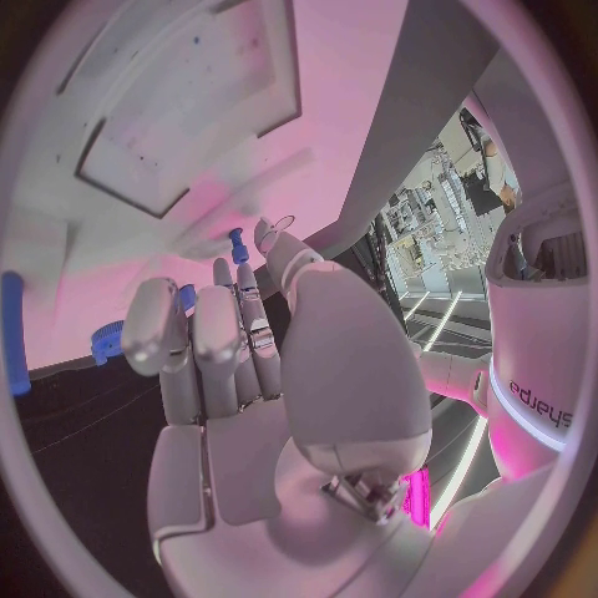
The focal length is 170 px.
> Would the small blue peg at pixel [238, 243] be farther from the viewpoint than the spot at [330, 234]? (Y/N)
N
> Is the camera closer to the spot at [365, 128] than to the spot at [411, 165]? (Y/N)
Y
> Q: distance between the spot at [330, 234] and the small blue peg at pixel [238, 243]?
24.0 cm
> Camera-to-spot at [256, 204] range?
11.3 cm
